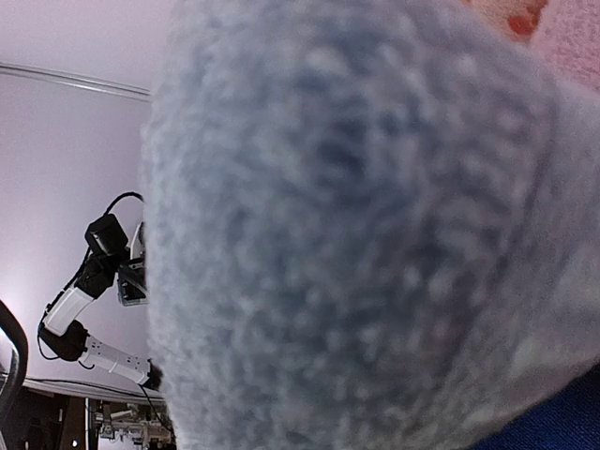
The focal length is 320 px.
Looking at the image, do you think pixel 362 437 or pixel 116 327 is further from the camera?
pixel 116 327

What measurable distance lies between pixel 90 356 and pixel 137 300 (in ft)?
1.216

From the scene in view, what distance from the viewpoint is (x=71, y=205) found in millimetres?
786

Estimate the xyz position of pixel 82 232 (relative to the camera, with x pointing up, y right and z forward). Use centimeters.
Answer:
(-2.8, -66.2, 80.8)

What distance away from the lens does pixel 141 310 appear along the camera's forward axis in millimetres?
932

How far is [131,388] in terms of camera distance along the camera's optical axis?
83.6 centimetres

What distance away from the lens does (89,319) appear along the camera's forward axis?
2.755 ft

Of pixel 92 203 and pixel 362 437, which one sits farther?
pixel 92 203

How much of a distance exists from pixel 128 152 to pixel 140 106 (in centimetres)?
14.5

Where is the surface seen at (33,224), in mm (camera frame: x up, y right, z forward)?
(-6, -808, 728)

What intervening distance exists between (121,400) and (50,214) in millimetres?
618

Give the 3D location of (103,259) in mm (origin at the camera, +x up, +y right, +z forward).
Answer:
(-69, -375, 524)

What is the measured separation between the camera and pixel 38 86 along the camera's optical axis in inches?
26.64

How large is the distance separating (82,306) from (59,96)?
2.098 feet

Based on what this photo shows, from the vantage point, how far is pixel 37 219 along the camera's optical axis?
0.735 metres

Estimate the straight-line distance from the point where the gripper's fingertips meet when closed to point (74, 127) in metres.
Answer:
1.006

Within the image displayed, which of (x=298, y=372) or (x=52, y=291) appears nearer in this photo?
(x=298, y=372)

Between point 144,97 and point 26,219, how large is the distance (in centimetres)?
52.5

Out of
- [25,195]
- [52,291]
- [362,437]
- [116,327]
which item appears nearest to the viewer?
[362,437]

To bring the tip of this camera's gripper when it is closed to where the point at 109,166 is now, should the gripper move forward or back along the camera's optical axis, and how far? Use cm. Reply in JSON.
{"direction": "forward", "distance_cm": 73.4}

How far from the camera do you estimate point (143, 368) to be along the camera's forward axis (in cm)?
72.2

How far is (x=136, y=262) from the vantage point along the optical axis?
493 millimetres

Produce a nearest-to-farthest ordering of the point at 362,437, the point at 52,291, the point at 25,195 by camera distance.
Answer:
the point at 362,437 → the point at 25,195 → the point at 52,291

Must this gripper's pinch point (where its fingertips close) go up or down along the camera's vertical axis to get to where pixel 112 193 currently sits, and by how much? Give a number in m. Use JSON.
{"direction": "up", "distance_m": 0.139}

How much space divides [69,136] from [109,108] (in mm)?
148

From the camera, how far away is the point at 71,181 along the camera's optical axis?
2.552ft

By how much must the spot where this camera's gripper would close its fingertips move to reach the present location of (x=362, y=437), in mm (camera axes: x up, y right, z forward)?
(13, 10, -44)
